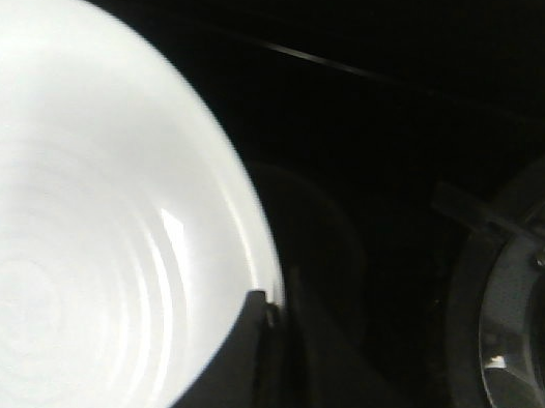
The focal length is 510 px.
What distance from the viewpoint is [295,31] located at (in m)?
0.247

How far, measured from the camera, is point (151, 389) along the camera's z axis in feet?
0.421

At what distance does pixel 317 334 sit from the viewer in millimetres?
83

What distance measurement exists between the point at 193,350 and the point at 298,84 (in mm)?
154

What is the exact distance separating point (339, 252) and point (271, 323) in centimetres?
13.7

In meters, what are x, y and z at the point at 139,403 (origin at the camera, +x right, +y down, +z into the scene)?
(-0.033, 0.049, 0.129)

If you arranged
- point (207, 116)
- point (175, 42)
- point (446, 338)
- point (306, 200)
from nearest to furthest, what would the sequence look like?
point (207, 116) < point (446, 338) < point (306, 200) < point (175, 42)

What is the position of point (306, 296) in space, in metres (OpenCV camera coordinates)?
(0.006, 0.018, 0.098)

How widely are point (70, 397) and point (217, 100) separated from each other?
6.20 inches

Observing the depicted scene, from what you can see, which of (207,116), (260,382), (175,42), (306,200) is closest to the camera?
(260,382)

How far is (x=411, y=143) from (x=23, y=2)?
0.162 m

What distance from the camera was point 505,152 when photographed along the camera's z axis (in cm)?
21.6

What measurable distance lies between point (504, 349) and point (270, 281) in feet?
0.426

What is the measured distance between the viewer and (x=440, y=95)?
227 millimetres

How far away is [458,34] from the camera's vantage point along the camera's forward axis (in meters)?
0.228

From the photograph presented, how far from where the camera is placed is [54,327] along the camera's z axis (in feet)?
0.440

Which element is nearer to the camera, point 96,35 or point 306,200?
point 96,35

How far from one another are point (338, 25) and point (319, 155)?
0.064m

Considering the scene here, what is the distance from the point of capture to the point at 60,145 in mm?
133

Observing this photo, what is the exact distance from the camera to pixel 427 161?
0.224 metres

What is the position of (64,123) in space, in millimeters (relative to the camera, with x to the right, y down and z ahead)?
(-54, -21, 132)

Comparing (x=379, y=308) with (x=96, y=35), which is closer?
(x=96, y=35)
